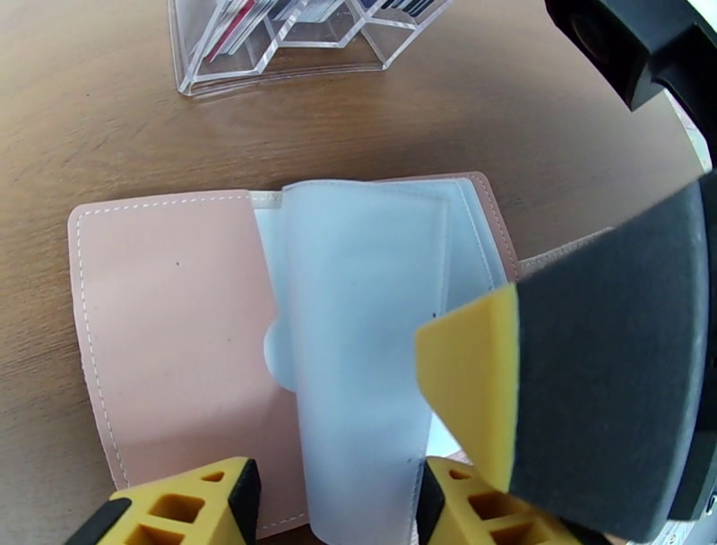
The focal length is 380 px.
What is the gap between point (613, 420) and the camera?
3.3 cm

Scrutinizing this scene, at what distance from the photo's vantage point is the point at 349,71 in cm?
14.8

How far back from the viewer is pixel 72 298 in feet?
0.33

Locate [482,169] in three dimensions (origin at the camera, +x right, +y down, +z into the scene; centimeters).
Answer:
(6.2, -5.0, 15.4)

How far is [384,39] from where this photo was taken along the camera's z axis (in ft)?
0.49

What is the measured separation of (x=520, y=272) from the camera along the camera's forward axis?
0.480ft

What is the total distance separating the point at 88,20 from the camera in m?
0.12

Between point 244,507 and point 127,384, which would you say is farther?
point 127,384

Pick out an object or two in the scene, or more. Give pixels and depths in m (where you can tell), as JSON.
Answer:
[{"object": "clear slotted rack", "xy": [269, 53]}, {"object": "card holder", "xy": [171, 341], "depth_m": 0.106}]

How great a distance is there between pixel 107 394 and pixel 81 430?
1.8cm

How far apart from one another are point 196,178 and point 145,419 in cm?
8.2

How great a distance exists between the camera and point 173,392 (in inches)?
4.05

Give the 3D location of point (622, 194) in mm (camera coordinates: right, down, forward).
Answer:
(185, -58, 189)

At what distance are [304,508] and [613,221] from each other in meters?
0.22

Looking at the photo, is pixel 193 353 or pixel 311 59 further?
pixel 311 59

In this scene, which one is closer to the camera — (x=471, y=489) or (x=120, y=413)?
(x=471, y=489)

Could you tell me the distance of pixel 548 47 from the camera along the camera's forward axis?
0.21 metres

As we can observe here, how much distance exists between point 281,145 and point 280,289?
5.4 cm
